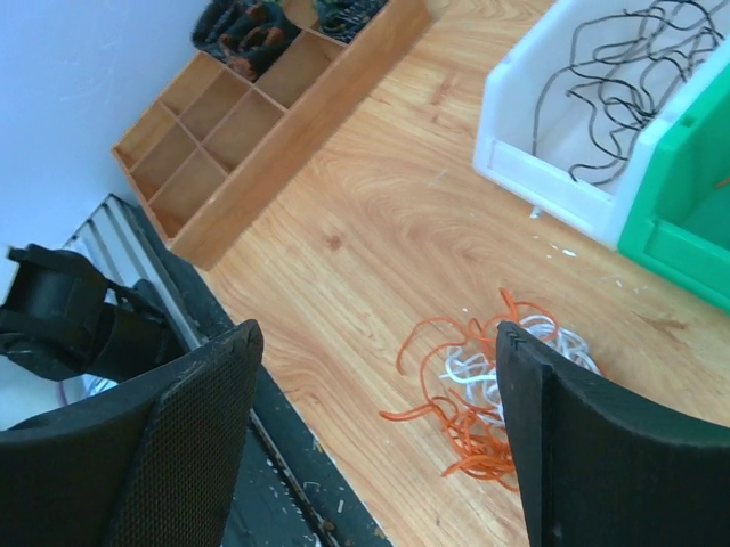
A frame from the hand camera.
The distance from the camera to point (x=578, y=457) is 3.2 inches.
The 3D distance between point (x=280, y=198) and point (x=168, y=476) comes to 16.7 inches.
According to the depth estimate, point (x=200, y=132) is 23.0 inches from the camera.
